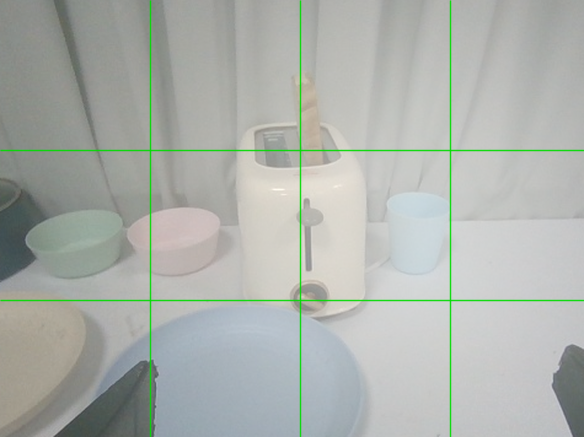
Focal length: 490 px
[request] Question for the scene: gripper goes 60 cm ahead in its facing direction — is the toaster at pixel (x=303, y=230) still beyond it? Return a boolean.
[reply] false
